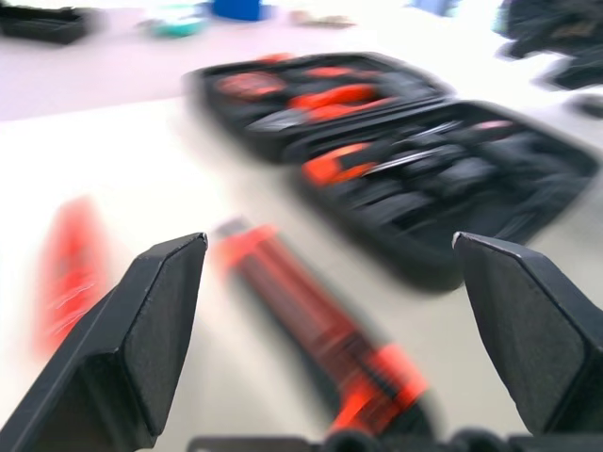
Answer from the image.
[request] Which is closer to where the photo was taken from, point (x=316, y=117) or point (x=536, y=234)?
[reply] Point (x=536, y=234).
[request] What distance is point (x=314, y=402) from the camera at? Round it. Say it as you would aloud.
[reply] Fourteen centimetres.
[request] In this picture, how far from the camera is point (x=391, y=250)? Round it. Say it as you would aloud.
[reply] Twenty centimetres.
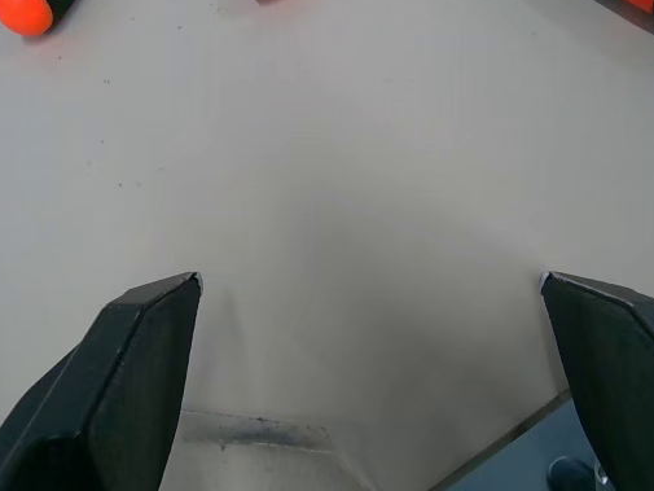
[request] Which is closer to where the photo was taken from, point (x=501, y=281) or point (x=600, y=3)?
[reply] Point (x=501, y=281).
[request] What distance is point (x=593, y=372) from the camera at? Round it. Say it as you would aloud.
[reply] Eight centimetres.
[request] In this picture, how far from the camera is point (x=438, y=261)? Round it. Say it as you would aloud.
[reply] Eleven centimetres.
